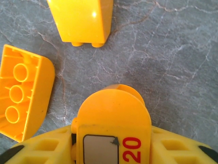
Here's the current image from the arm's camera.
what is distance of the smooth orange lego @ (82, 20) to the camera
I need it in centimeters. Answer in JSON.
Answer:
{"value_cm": 7.8}
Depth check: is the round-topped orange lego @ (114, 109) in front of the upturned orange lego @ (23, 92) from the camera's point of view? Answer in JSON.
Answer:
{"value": true}
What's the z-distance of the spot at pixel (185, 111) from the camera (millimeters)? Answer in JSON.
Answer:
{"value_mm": 89}
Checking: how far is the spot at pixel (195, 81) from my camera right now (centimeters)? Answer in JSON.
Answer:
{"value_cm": 8.6}
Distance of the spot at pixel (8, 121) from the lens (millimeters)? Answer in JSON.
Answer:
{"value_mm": 102}
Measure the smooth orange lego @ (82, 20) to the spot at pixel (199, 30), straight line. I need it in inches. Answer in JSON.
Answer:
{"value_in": 2.9}
